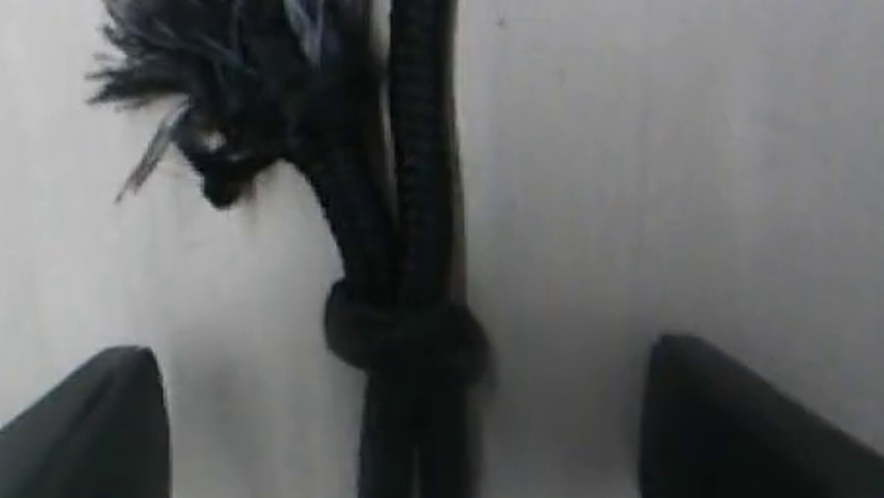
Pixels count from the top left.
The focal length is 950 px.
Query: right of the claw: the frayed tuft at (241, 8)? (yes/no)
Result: no
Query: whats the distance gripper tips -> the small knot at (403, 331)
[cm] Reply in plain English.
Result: The straight-line distance between the gripper tips and the small knot at (403, 331) is 1.5 cm.
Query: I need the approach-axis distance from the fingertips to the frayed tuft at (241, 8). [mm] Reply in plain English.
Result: Looking down the gripper's axis, the fingertips are behind the frayed tuft at (241, 8) by 14 mm.
